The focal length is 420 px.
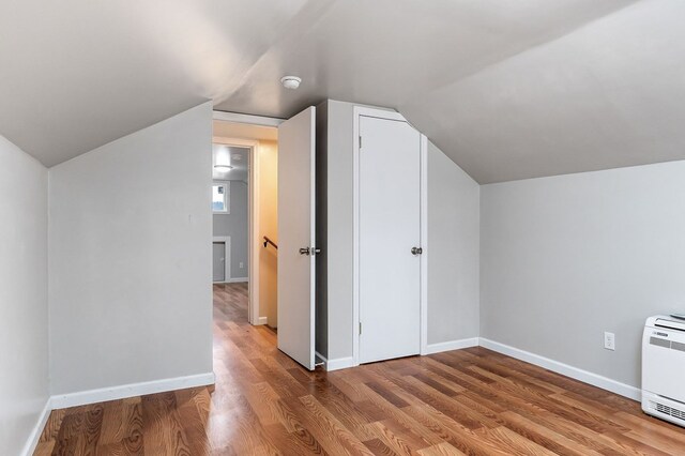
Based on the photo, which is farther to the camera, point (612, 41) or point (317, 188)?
point (317, 188)

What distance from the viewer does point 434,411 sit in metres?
2.55

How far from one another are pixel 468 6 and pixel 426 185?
6.38ft

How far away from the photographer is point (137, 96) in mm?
2045

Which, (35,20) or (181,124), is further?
(181,124)

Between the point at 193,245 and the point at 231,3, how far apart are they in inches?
73.6

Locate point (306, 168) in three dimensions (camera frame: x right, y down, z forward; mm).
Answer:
(-281, -466, 3316)

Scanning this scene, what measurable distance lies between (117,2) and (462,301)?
352 cm

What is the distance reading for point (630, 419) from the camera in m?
2.43

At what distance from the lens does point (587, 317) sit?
3.03 meters

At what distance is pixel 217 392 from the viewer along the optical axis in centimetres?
283

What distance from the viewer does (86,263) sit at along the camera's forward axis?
265 centimetres

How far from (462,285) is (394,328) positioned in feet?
2.70

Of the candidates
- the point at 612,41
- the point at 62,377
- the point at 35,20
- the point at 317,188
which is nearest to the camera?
the point at 35,20

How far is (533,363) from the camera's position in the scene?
3414 mm

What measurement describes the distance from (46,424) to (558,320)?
344 cm

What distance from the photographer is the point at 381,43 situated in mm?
2301

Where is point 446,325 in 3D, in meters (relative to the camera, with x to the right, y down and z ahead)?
(0.95, 0.89, 3.83)

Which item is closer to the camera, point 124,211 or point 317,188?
point 124,211

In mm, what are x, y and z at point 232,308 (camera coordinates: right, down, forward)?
(-1516, 1117, 5844)

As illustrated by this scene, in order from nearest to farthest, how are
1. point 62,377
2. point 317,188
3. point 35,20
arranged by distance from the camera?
point 35,20 → point 62,377 → point 317,188

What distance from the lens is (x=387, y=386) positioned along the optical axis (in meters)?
2.95

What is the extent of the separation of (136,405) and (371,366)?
169 cm
